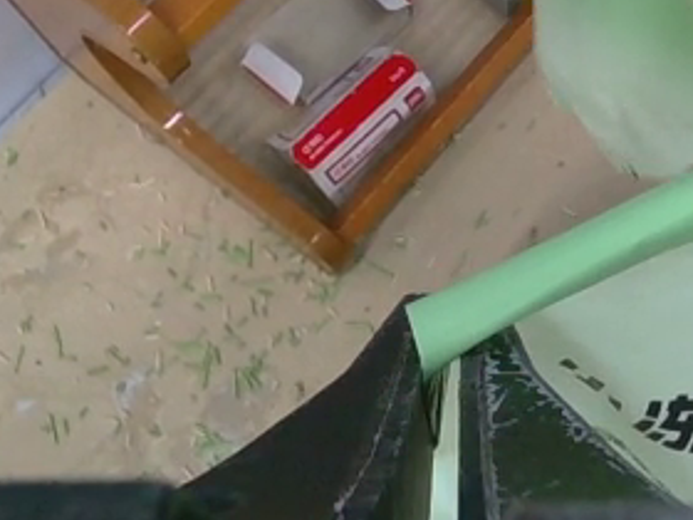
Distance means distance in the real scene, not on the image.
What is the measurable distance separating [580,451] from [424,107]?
0.367 metres

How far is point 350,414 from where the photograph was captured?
0.098 meters

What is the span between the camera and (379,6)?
0.462 m

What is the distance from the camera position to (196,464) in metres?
0.441

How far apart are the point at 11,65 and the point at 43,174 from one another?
56 mm

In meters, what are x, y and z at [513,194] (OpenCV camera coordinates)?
(0.079, -0.031, 0.447)

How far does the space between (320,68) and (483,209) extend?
0.346 ft

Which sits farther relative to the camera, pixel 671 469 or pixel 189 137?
pixel 189 137

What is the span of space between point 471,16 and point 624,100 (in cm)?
32.8

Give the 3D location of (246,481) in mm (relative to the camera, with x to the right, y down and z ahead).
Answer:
(-8, 18, 83)

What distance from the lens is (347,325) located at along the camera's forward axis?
44.5 cm

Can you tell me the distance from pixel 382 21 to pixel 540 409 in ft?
1.299

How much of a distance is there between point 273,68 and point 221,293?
0.351 feet

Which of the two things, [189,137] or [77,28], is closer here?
[77,28]

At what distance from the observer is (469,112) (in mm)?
457

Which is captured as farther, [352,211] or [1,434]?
[1,434]

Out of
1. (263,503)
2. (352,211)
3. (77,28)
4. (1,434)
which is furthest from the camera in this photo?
(1,434)

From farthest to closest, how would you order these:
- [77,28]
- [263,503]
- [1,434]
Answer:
[1,434], [77,28], [263,503]

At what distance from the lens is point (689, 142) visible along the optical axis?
0.161 m

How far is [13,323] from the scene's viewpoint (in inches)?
18.71

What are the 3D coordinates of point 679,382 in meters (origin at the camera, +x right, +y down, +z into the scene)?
(0.061, 0.023, 0.172)

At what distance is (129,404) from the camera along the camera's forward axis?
45.4 cm

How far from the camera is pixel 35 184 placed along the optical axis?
1.620 feet
